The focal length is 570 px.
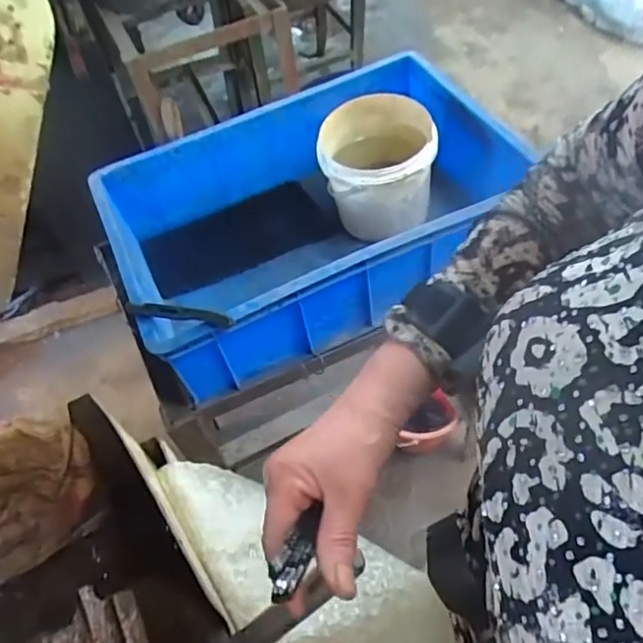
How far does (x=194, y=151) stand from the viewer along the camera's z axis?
0.813 metres

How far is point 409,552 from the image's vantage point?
1.181 metres

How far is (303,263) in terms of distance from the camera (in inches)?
34.52

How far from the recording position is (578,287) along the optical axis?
22.9 cm

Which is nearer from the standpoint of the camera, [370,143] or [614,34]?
[370,143]

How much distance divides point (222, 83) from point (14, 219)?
1061 mm

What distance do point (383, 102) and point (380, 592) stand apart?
2.091ft

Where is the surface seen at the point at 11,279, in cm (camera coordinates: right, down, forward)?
(-76.8, -10.5, 141.5)

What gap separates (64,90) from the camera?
4.044ft

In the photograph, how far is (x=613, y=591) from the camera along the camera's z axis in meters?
0.174

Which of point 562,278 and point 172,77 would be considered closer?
point 562,278

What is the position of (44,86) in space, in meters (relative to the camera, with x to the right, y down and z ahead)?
(-0.539, -0.459, 1.113)

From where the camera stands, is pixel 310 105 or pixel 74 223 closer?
pixel 310 105

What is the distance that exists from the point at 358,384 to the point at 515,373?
0.137 meters

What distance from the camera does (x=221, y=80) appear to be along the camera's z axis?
2.060 meters

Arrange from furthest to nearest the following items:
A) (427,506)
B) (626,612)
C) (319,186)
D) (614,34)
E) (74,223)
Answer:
(614,34) > (74,223) > (427,506) > (319,186) > (626,612)

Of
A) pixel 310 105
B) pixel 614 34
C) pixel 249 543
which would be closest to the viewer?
pixel 249 543

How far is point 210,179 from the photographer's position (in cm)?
85.9

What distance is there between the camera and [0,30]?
0.992 m

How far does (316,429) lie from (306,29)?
252.5cm

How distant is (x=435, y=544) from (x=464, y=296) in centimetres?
16.7

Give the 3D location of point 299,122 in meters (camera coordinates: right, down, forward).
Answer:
(-0.033, -0.301, 0.864)

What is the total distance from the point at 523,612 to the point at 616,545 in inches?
1.57
